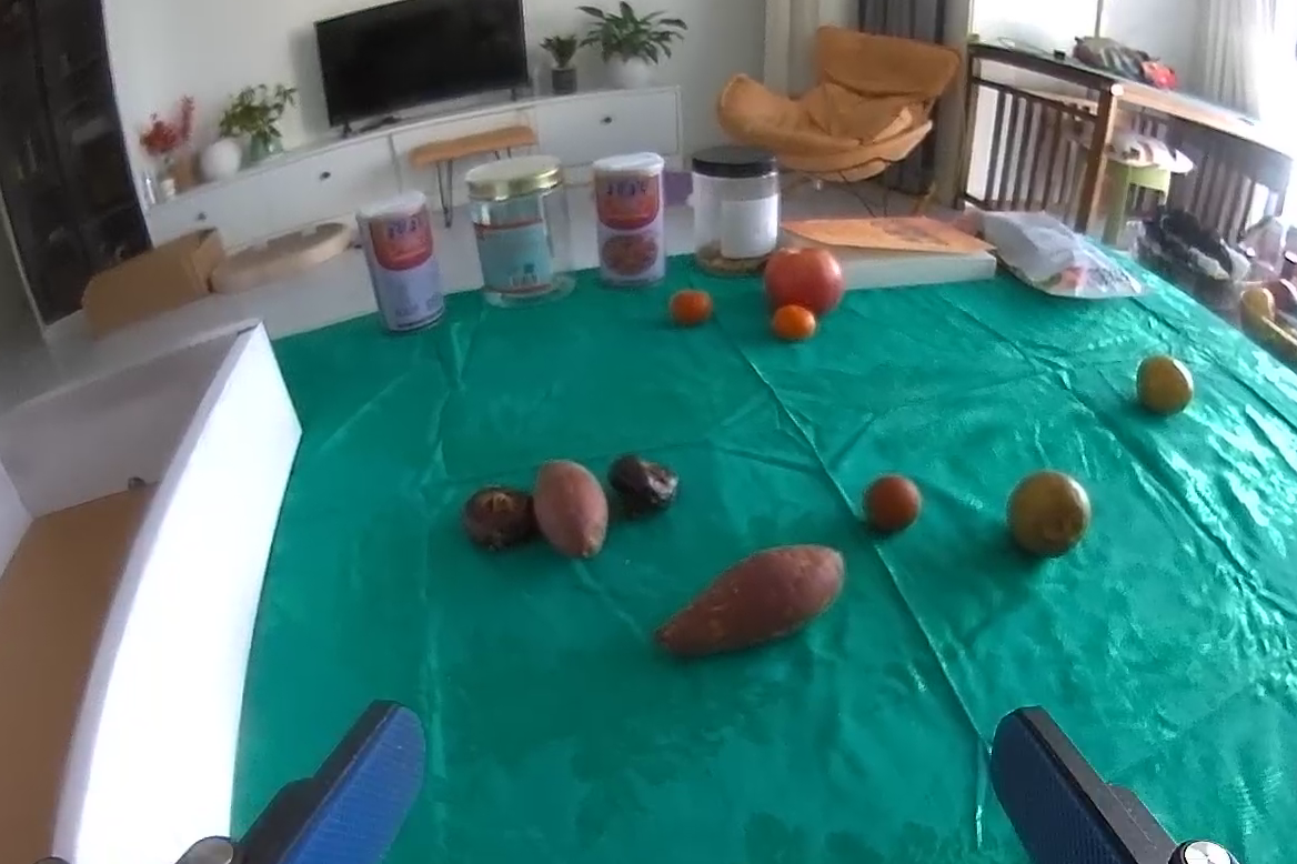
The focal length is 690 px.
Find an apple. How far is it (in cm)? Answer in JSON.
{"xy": [803, 278], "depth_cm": 54.0}
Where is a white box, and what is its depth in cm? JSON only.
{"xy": [157, 579], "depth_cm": 22.5}
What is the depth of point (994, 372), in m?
0.506
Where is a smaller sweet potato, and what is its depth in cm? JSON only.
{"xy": [571, 506], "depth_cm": 34.5}
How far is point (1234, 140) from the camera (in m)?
2.063
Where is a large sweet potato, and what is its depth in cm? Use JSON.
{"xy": [752, 600], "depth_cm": 30.3}
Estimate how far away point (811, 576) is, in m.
0.306
